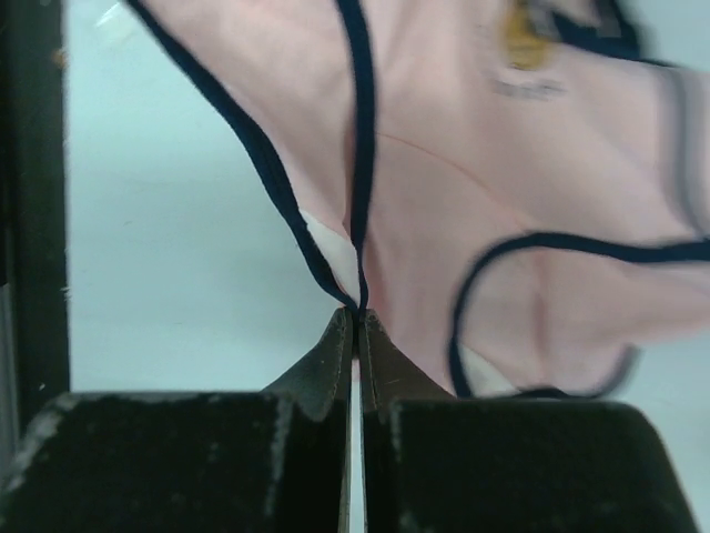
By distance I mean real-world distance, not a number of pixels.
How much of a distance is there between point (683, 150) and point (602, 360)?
100mm

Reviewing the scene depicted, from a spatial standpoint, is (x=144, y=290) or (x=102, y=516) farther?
(x=144, y=290)

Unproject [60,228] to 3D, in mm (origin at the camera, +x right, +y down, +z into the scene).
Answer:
(-119, -14, 175)

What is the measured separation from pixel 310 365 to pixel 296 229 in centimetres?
8.9

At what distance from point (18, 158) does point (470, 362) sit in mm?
204

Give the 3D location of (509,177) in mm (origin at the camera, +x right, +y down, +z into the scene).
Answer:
(58, -33, 165)

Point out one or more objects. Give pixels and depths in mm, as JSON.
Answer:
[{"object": "underwear", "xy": [487, 210], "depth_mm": 170}]

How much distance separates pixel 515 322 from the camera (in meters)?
0.20

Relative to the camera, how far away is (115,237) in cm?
17.6

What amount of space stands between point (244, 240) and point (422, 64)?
95mm

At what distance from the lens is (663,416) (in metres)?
0.22

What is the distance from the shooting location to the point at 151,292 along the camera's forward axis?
0.18 m

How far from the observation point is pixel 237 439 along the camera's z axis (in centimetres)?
3.3

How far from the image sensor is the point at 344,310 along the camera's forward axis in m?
0.14

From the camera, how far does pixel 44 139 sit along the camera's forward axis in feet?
0.54

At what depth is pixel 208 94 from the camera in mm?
159

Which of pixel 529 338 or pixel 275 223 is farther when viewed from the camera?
pixel 529 338

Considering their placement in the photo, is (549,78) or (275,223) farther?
(275,223)
